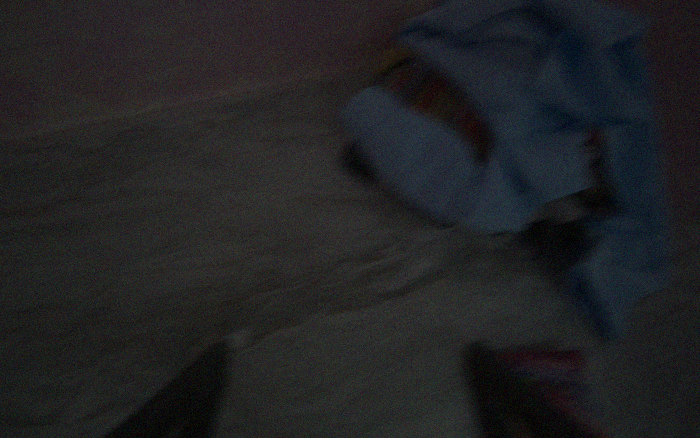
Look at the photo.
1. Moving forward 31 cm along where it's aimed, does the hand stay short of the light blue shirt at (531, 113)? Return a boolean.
false
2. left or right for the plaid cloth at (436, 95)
I'm going with right.
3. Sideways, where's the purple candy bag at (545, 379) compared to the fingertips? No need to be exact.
Roughly 20 cm to the right for the purple candy bag at (545, 379).
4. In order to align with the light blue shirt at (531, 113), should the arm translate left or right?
Right!
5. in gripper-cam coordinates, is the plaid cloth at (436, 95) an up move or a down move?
Shift up.
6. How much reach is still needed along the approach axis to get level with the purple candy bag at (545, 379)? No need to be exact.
The purple candy bag at (545, 379): 9 cm.
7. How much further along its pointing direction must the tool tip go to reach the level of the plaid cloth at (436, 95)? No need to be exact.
About 27 cm along the axis.
